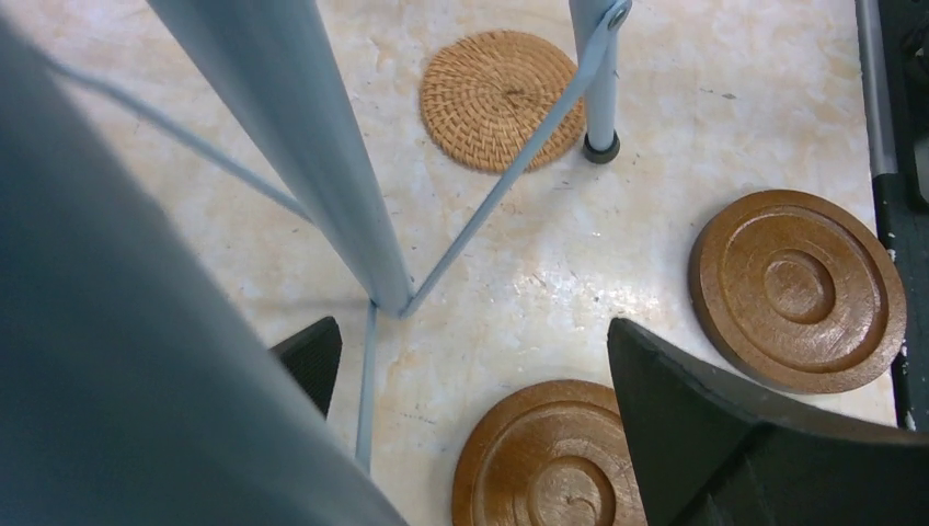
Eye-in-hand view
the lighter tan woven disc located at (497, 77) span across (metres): 0.077
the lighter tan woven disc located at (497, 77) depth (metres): 0.284
